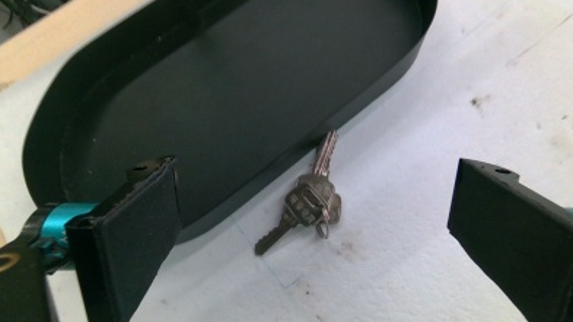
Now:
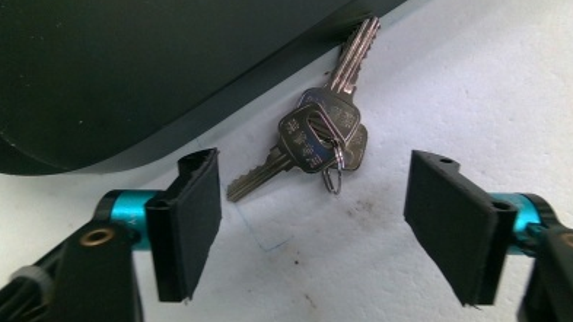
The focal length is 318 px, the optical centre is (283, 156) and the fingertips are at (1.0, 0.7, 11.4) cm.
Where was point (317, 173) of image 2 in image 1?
[313, 227]
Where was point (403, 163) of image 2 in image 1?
[367, 214]
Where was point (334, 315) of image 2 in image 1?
out of view
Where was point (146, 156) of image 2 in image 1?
[201, 229]
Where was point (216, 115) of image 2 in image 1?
[244, 197]
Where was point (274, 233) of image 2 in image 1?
[290, 274]
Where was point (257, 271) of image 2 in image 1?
[281, 304]
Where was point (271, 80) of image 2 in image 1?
[276, 173]
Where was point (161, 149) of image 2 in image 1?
[211, 222]
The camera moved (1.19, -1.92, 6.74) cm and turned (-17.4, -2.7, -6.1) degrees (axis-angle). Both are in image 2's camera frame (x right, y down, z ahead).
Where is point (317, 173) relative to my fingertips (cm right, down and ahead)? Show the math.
Same point in image 1: (313, 227)
Lens distortion: small
Without the rotation = (313, 227) rotated by (17.4, 2.7, 6.1) degrees = (325, 133)
Parallax in y = 133 - 173 = -40 px
Pixels from centre = 133 - 156 = -23 px
Depth = (focal length * move down - pixels from centre * move ahead) / parallax = (318 * (-1.92) - (-23) * 6.74) / (-40) = (-610.56 - (-155.02)) / (-40) = -455.54 / (-40) = 11.4 cm
Right of the camera = (x - centre x) * depth / focal length = (317 - 283) * 11.4 / 318 = 1.2 cm
Down from the camera = (y - centre y) * depth / focal length = (173 - 156) * 11.4 / 318 = 0.6 cm
Offset = (right, down, depth) - fingertips = (1.2, 0.6, 11.4) - (1.0, 0.7, 11.4) = (0.2, -0.1, 0.0) cm
Between the fingers? yes
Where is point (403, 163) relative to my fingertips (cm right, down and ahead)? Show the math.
Same point in image 1: (367, 214)
Lens distortion: small
Without the rotation = (367, 214) rotated by (17.4, 2.7, 6.1) degrees = (381, 126)
Parallax in y = 126 - 163 = -37 px
Pixels from centre = 126 - 156 = -30 px
Depth = (focal length * move down - pixels from centre * move ahead) / parallax = (318 * (-1.92) - (-30) * 6.74) / (-37) = (-610.56 - (-202.2)) / (-37) = -408.36 / (-37) = 11.0 cm
Right of the camera = (x - centre x) * depth / focal length = (403 - 283) * 11.0 / 318 = 4.2 cm
Down from the camera = (y - centre y) * depth / focal length = (163 - 156) * 11.0 / 318 = 0.2 cm
Offset = (right, down, depth) - fingertips = (4.2, 0.2, 11.0) - (1.0, 0.7, 11.4) = (3.2, -0.5, -0.4) cm
Between the fingers? maybe
